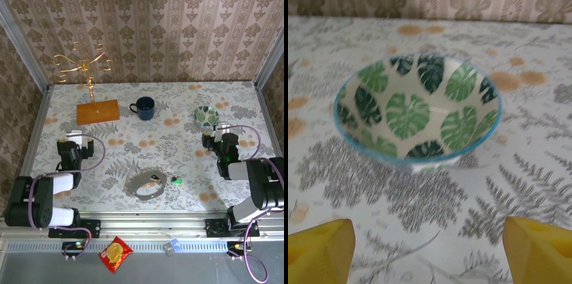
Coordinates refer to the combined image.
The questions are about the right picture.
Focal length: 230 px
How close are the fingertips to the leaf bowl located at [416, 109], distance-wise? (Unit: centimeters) about 14.7 centimeters
